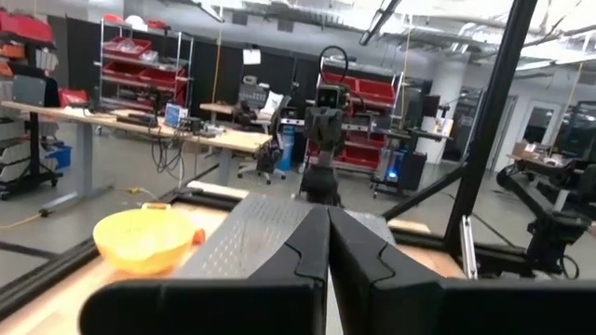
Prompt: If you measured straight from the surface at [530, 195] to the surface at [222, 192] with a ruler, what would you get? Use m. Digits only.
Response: 0.849

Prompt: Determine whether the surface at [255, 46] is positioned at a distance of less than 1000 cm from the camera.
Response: Yes.

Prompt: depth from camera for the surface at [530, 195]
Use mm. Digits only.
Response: 790

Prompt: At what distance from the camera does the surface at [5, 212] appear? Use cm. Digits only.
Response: 214.1

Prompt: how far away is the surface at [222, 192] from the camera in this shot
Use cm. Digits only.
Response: 89.8

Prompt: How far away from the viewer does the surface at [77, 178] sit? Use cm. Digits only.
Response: 255.3

